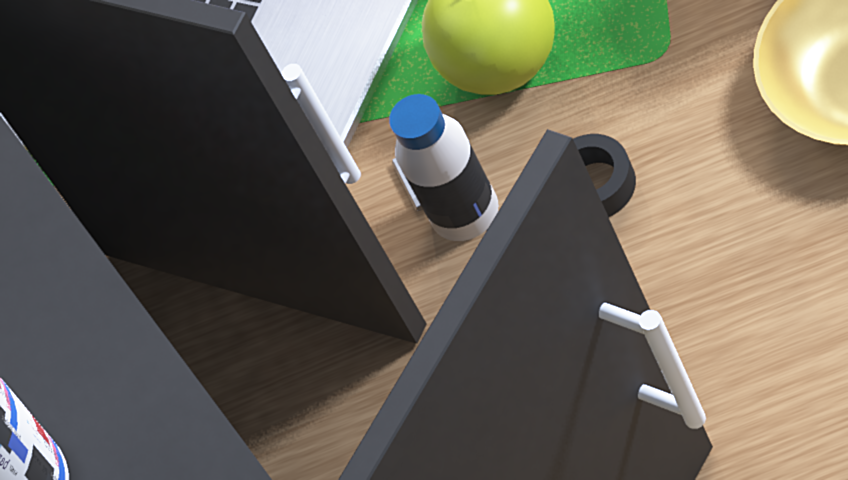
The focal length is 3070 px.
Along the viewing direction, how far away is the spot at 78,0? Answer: The camera is 1.59m from the spot at 78,0.
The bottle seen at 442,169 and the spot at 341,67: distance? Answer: The distance is about 0.17m.
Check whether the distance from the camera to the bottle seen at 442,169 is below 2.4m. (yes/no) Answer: yes
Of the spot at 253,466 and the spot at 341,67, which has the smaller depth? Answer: The closer one is the spot at 253,466.
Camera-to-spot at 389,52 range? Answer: Maybe 1.93m.
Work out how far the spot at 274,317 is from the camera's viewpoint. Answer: It's roughly 1.86m from the lens.
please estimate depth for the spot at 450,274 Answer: Estimated at 1.84m.
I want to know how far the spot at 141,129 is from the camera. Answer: The spot at 141,129 sits about 1.71m away.
